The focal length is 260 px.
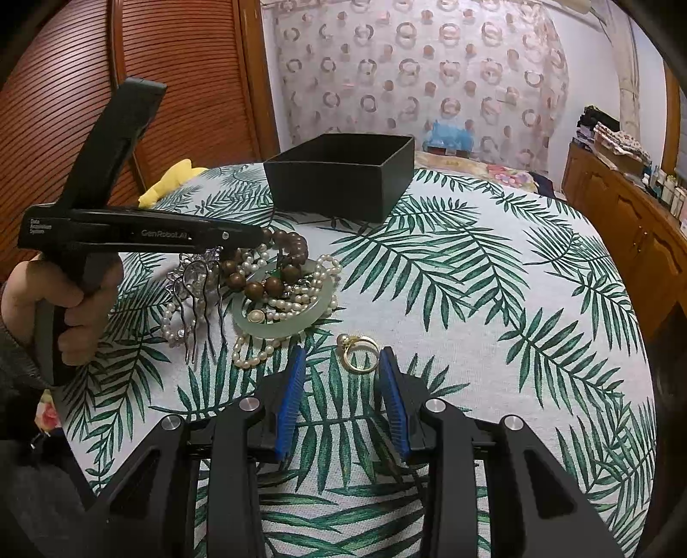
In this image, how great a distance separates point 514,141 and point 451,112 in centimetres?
52.6

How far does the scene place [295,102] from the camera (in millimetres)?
1878

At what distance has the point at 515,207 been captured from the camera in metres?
0.25

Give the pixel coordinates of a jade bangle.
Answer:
(283, 326)

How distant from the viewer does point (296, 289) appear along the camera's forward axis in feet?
0.56

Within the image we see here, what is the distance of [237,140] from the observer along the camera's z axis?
113.3 cm

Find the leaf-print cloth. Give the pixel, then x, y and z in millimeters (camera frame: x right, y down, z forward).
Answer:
[472, 300], at (88, 8, 164)

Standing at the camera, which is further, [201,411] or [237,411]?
[201,411]

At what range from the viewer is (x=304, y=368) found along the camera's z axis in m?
0.11

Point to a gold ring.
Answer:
(358, 350)

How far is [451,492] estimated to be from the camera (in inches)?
1.73

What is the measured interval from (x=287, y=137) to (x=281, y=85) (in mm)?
534

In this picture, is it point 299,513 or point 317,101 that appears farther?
point 317,101

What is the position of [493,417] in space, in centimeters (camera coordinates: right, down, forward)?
(7.6, 6.5, 10.7)

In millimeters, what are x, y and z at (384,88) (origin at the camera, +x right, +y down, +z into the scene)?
(319, -1540, 1576)

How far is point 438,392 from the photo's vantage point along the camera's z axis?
0.12 metres

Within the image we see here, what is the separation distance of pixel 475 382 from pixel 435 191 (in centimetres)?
23.2

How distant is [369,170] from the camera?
7.95 inches

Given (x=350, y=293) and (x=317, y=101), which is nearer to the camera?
(x=350, y=293)

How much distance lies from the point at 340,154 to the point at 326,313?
0.25 meters
